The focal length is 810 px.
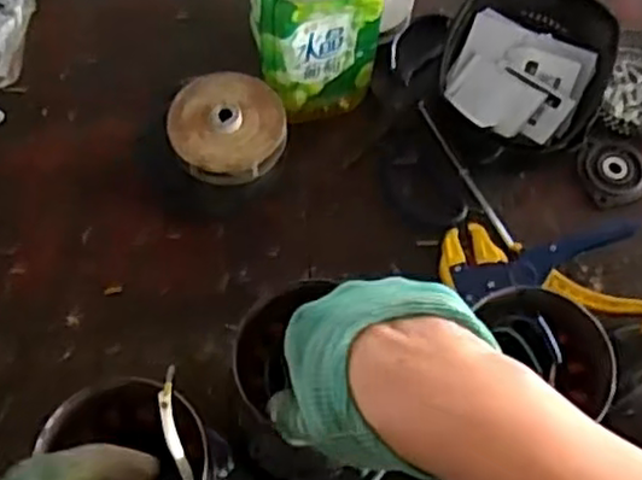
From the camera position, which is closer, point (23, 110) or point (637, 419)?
point (637, 419)

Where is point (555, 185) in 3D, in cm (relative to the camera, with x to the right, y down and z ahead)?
(20.4, -4.8, 70.0)

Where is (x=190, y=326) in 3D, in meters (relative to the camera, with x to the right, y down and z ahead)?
(-0.102, 0.067, 0.640)

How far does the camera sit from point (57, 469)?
302mm

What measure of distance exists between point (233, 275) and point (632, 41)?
0.43 m

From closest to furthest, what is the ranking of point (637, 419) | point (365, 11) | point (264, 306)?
point (264, 306)
point (637, 419)
point (365, 11)

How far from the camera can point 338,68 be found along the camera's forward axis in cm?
66.2

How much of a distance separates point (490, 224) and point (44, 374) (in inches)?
14.80

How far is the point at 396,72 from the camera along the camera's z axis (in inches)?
28.86

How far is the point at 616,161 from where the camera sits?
704 millimetres

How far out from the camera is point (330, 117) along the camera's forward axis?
71.9cm

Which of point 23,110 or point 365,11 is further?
point 23,110

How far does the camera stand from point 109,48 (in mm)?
741

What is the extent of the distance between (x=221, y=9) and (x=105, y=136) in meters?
0.17

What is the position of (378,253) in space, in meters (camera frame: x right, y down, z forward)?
(0.048, 0.011, 0.674)

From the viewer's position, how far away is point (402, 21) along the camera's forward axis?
0.73 m

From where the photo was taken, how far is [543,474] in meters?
0.31

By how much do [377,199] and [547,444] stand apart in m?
0.40

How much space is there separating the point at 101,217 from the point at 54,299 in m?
0.08

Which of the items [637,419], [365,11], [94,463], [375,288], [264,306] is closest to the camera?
[94,463]

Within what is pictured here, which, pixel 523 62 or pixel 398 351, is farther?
pixel 523 62

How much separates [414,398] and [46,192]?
1.478 ft

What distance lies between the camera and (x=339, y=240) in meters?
0.68
